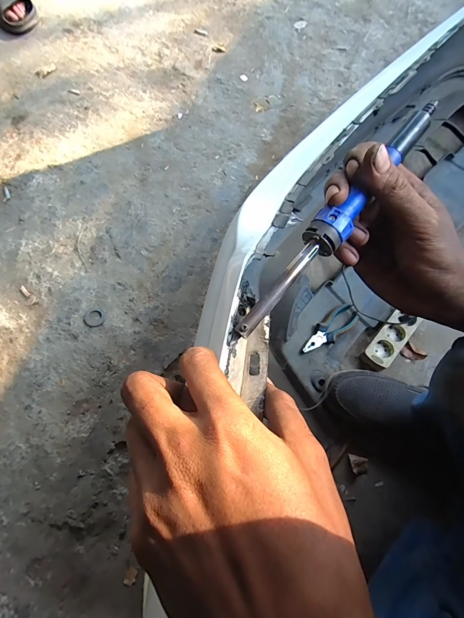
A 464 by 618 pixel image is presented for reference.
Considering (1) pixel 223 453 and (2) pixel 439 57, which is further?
(2) pixel 439 57

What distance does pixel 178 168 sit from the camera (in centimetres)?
77.4

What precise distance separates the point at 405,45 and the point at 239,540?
1.292 metres

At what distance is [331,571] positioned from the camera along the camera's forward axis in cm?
10.7

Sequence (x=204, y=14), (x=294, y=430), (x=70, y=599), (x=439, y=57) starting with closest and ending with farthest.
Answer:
(x=294, y=430) < (x=70, y=599) < (x=439, y=57) < (x=204, y=14)

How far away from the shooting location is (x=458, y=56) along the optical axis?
30.60 inches

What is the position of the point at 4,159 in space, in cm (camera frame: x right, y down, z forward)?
(-60.4, -39.8, 78.5)

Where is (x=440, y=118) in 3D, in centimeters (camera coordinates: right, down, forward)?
(54.1, -49.5, 76.6)

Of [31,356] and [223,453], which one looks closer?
[223,453]

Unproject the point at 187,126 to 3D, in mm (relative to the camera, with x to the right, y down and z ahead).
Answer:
(-125, -509, 824)

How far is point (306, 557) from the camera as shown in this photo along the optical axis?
0.349 ft

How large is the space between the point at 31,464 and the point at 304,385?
56.0cm

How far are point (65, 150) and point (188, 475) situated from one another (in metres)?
0.947

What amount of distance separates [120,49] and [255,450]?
1233mm

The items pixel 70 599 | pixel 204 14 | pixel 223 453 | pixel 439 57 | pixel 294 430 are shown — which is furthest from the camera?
pixel 204 14

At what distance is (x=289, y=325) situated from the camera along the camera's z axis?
24.05 inches

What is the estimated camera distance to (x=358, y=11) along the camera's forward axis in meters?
0.942

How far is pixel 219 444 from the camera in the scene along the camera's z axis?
12.3 cm

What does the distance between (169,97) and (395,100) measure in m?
0.618

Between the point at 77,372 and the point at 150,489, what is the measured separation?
23.39 inches

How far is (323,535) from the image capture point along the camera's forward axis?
114 millimetres

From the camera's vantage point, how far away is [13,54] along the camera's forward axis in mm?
898

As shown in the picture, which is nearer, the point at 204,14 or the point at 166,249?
the point at 166,249
